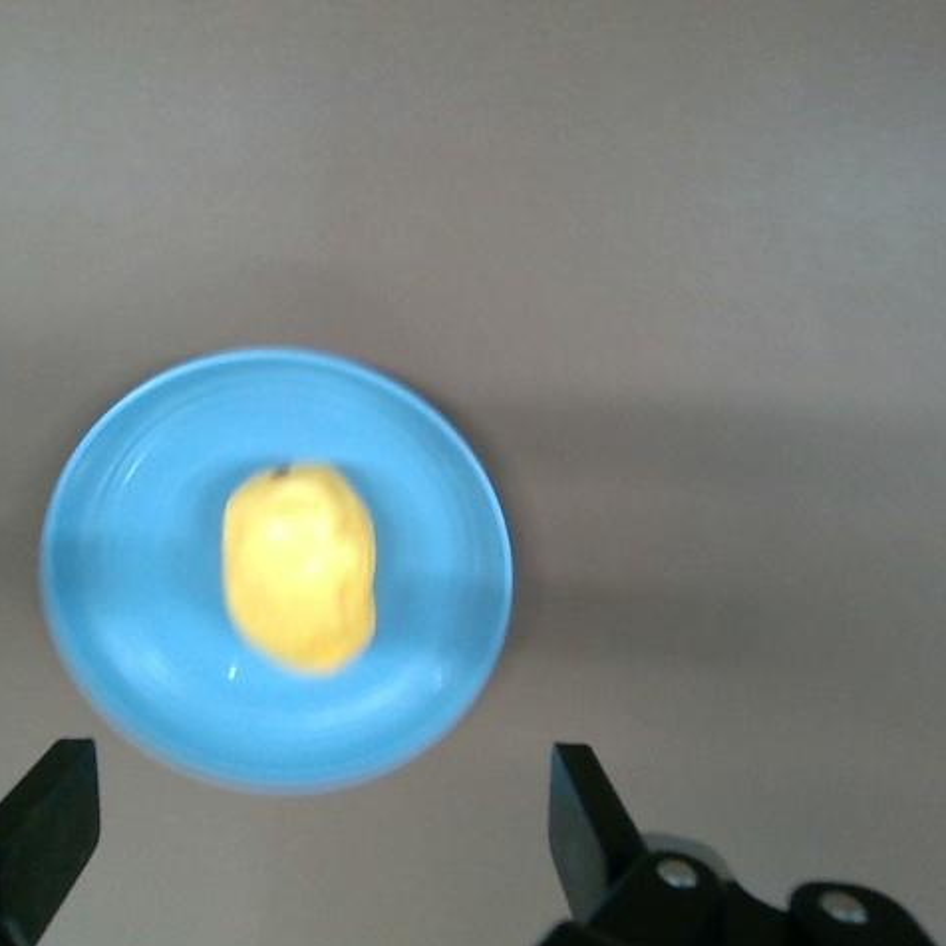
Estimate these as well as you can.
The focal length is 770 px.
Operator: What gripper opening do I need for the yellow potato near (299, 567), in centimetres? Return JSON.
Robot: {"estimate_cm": 5.9}
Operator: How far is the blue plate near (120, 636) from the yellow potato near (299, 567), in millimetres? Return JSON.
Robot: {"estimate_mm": 109}
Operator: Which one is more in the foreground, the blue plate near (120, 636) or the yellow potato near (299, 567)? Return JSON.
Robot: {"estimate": "yellow potato"}
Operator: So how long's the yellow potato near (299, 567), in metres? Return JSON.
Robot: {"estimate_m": 0.086}
